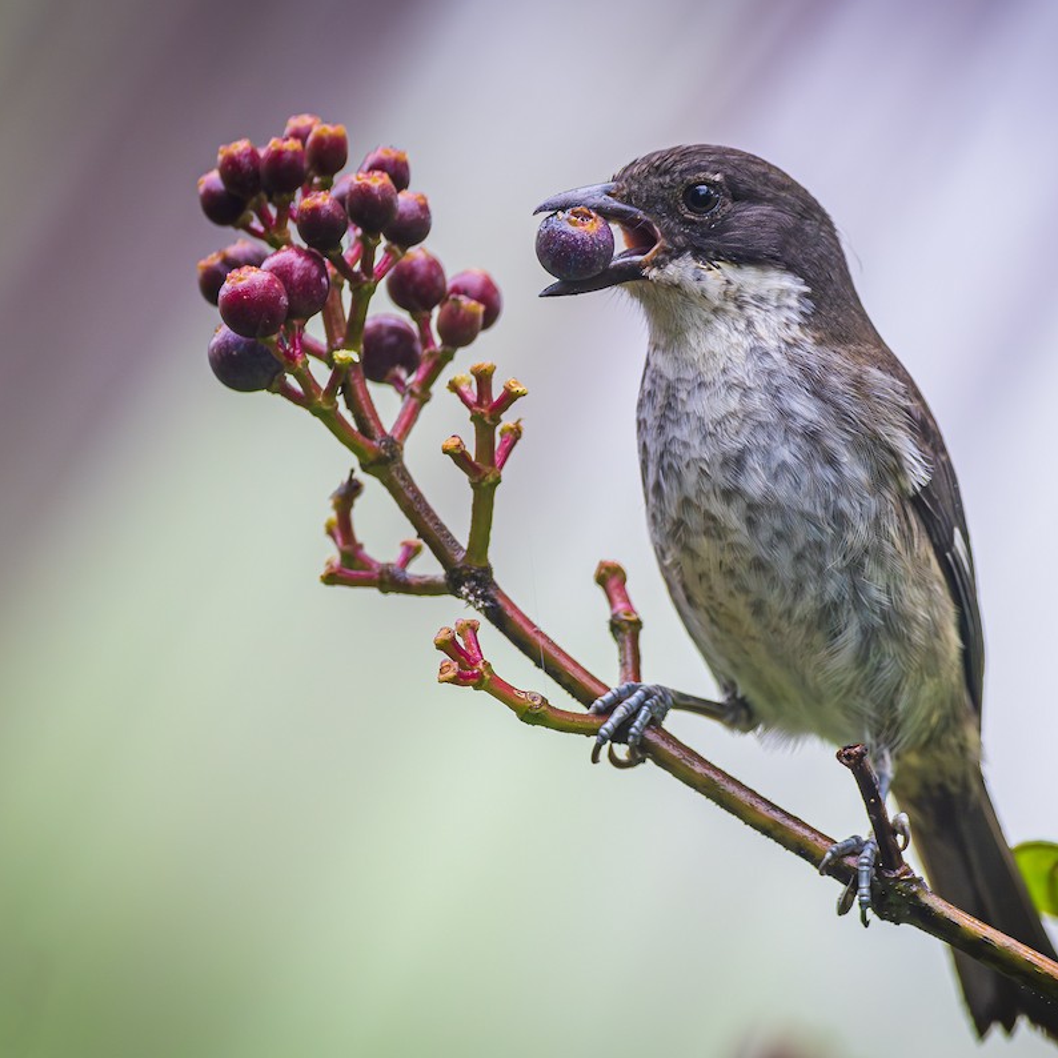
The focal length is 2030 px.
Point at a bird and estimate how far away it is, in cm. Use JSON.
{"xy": [810, 515], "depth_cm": 36.9}
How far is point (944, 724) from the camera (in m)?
0.409
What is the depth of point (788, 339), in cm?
38.4
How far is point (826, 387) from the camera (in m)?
0.379
